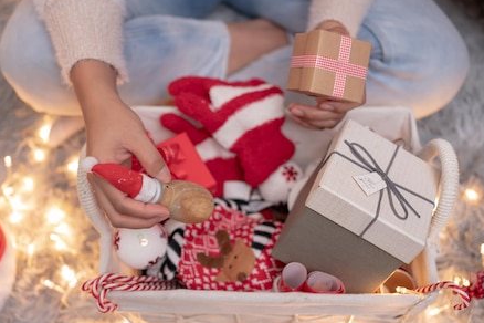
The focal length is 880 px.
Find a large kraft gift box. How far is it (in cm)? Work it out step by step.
Location: (361, 210)
Endpoints: (313, 270), (406, 150)
Apparent size = sqrt((406 - 313)^2 + (270 - 150)^2) = 152 px
Physical size ≈ 15.9 cm
Distance = focal length * physical size / apparent size = 880 * 15.9 / 152 = 92.1 cm
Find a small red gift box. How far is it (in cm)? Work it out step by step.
Location: (182, 162)
Endpoints: (156, 147), (216, 183)
Apparent size = sqrt((216 - 156)^2 + (183 - 147)^2) = 70 px
Physical size ≈ 8.3 cm
Distance = focal length * physical size / apparent size = 880 * 8.3 / 70 = 104.3 cm
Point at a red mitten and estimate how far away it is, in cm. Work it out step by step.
Location: (239, 121)
Endpoints: (183, 77), (287, 159)
Apparent size = sqrt((287 - 183)^2 + (159 - 77)^2) = 132 px
Physical size ≈ 16.2 cm
Distance = focal length * physical size / apparent size = 880 * 16.2 / 132 = 108.0 cm
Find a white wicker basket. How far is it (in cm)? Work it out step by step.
Location: (285, 306)
Endpoints: (100, 306), (448, 217)
Apparent size = sqrt((448 - 100)^2 + (306 - 217)^2) = 359 px
Physical size ≈ 40.0 cm
Distance = focal length * physical size / apparent size = 880 * 40.0 / 359 = 98.1 cm
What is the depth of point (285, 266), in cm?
99.9
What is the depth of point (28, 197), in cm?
119.2
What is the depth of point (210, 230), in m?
1.044
